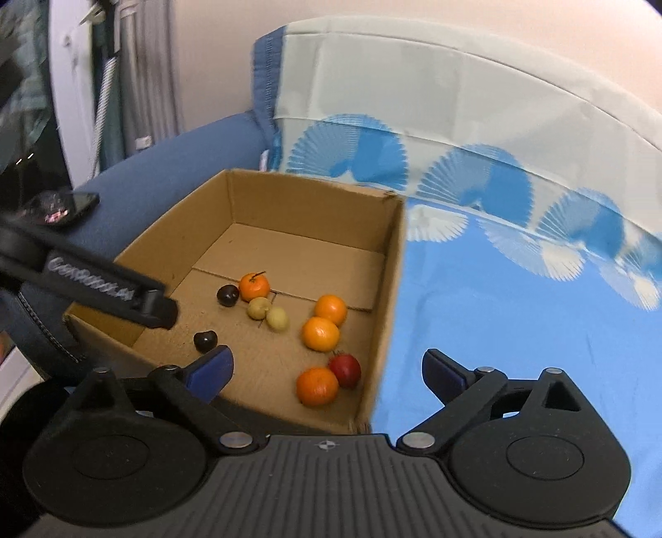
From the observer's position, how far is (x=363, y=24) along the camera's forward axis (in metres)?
0.507

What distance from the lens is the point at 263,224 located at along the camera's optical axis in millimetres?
509

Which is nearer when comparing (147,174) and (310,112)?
(147,174)

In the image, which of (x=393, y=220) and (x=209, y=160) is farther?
(x=209, y=160)

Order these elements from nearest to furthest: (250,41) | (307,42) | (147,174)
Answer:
(147,174)
(307,42)
(250,41)

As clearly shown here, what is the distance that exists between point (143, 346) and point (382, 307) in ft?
0.915

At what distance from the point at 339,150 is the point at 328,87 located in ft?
0.484

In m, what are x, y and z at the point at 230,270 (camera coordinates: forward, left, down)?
(0.432, 0.141, -0.011)

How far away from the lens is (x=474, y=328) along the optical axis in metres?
0.404

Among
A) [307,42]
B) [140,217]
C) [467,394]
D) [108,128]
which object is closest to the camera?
[467,394]

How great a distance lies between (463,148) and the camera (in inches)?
22.49

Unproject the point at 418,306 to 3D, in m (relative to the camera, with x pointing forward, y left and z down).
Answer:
(0.438, -0.130, 0.042)

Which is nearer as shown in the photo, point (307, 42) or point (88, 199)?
point (88, 199)

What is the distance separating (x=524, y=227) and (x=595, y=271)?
0.207 meters

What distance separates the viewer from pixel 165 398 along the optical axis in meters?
0.072

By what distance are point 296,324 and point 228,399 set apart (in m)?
0.187

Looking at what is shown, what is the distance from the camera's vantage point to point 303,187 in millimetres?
449

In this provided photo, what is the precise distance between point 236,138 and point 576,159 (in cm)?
75.4

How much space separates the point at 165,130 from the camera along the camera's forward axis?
870 mm

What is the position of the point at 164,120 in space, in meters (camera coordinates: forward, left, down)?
(0.845, 0.558, -0.534)

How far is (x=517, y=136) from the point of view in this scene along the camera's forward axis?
1.708ft

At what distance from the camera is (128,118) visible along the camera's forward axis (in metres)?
0.666

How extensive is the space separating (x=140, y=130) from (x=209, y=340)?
75.2 cm
